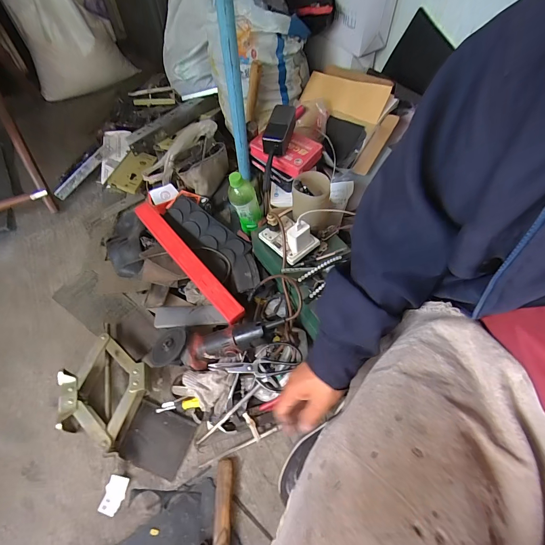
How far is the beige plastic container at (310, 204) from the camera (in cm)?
70.6
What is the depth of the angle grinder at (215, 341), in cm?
69.1
